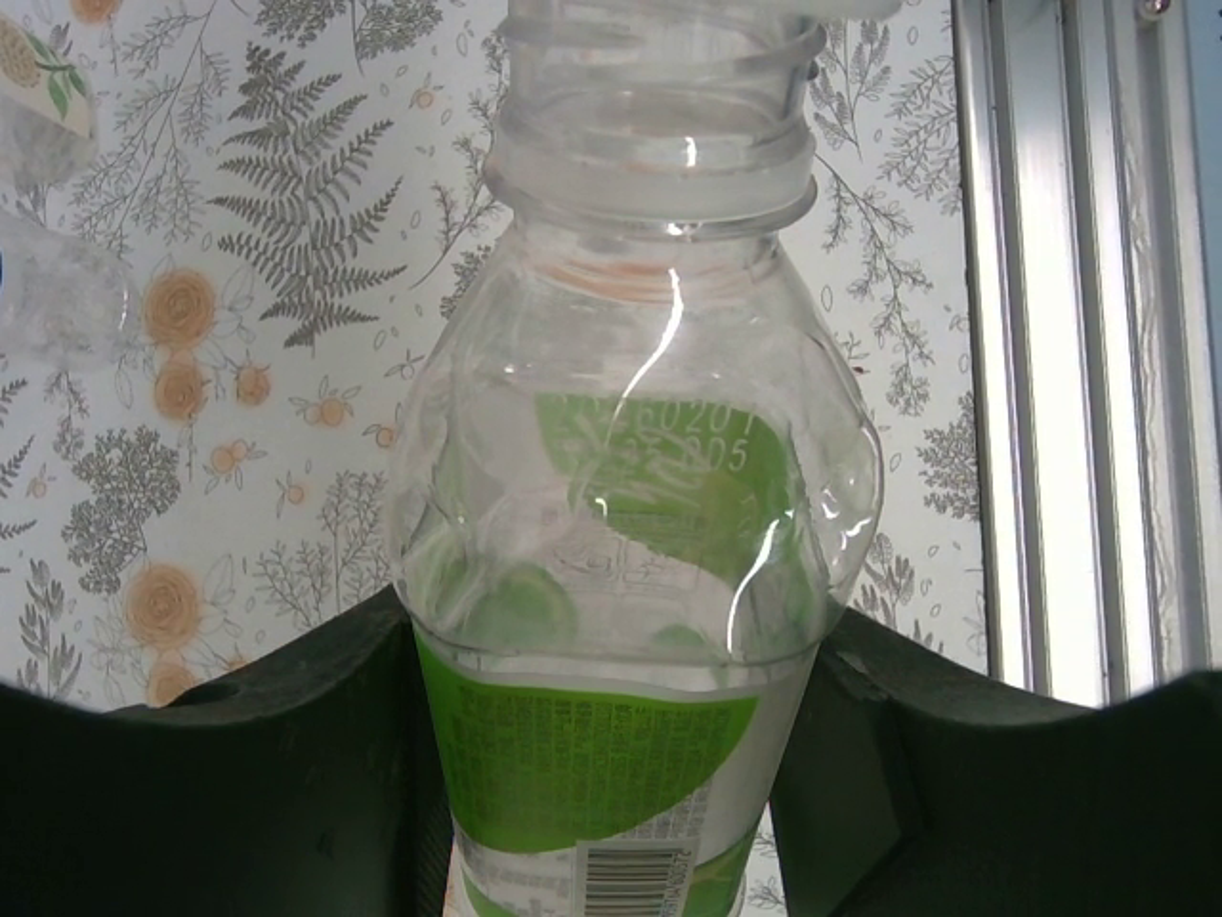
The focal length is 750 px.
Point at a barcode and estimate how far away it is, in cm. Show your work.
Position in the image: (634, 877)
Edges: (579, 878), (690, 878)
Span in pixels = 690 - 579 = 111 px
Actual span ≈ 1.6 cm
Distance from the camera = focal length × actual span / span in pixels = 750 × 1.6 / 111 = 10.8 cm
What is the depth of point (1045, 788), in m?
0.05
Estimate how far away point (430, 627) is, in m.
0.09
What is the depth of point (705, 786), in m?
0.09
